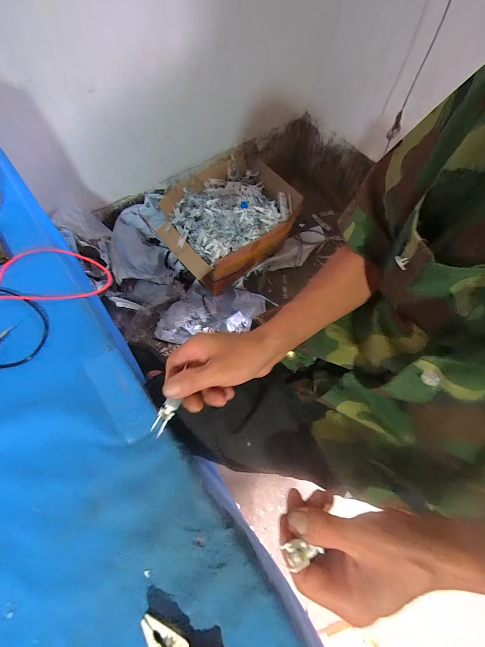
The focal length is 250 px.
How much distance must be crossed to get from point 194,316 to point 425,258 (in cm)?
88.0

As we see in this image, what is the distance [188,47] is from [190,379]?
700 millimetres

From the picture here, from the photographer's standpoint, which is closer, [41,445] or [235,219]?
[41,445]

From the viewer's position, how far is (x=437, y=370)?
0.792 ft

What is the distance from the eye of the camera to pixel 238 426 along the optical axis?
1.097 feet

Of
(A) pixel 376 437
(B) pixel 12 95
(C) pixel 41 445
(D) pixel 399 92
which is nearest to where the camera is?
(C) pixel 41 445

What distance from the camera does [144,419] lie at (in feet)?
0.957

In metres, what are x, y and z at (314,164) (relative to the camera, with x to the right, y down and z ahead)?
(0.340, -0.749, 1.187)

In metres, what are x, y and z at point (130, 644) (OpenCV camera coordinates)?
(-0.099, 0.283, 0.223)

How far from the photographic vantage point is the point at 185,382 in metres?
0.271

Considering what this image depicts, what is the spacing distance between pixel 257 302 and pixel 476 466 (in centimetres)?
80.2

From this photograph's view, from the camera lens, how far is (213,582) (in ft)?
0.779

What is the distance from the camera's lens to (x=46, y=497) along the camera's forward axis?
256mm

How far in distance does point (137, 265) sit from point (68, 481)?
796 mm

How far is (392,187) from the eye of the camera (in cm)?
29.2

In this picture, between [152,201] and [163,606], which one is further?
[152,201]

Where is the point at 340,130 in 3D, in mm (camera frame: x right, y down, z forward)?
(420, -826, 1085)

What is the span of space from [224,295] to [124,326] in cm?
40.2

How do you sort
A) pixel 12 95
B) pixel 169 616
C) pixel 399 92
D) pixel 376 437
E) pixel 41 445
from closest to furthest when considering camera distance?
pixel 169 616, pixel 41 445, pixel 376 437, pixel 12 95, pixel 399 92

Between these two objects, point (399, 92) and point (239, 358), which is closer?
point (239, 358)

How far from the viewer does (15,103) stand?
1.978 feet

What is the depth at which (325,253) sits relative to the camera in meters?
1.159

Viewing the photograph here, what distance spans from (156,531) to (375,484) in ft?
0.872
